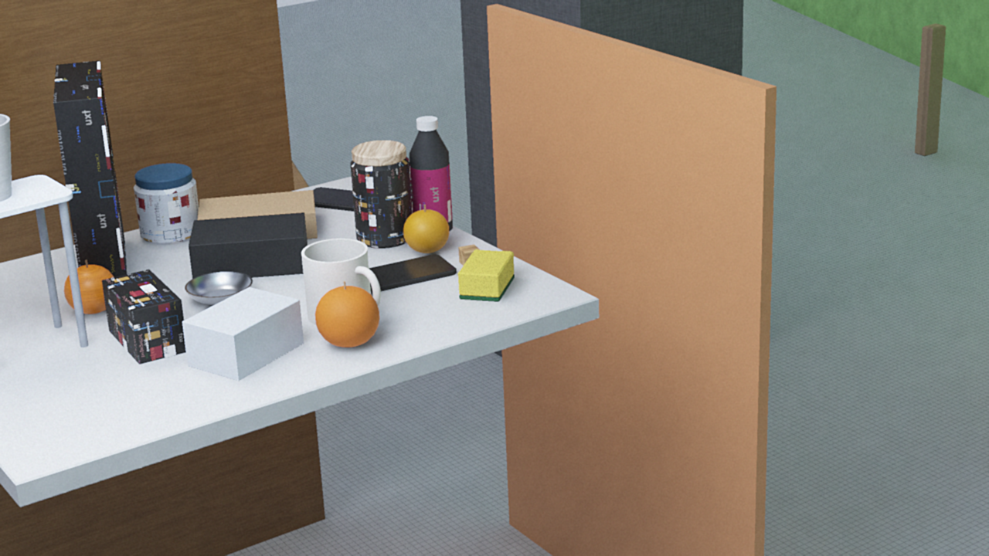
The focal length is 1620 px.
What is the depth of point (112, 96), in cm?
260.4
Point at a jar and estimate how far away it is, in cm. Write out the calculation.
Location: (166, 203)
Endpoints: (161, 163), (172, 244)
Size in pixels = sqrt((172 - 161)^2 + (244 - 163)^2) = 82 px
True size ≈ 12.0 cm
Depth = focal length * true size / size in pixels = 1620 * 12.0 / 82 = 237.1 cm
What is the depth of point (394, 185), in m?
2.277
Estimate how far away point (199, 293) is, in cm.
217.1
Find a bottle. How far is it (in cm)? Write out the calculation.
Location: (430, 171)
Endpoints: (426, 117), (432, 209)
Size in pixels = sqrt((432 - 426)^2 + (209 - 117)^2) = 92 px
True size ≈ 13.5 cm
Depth = focal length * true size / size in pixels = 1620 * 13.5 / 92 = 237.7 cm
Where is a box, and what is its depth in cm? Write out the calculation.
Location: (89, 166)
Endpoints: (74, 63), (102, 266)
Size in pixels = sqrt((102 - 74)^2 + (266 - 63)^2) = 205 px
True size ≈ 29.1 cm
Depth = focal length * true size / size in pixels = 1620 * 29.1 / 205 = 230.0 cm
